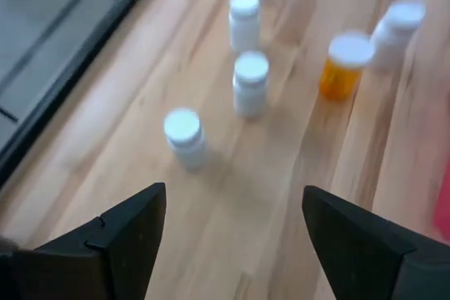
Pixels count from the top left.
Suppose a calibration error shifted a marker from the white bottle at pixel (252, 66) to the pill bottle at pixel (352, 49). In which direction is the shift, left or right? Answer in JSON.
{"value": "right"}
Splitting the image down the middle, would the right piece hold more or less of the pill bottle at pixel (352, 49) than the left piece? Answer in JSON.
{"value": "more"}
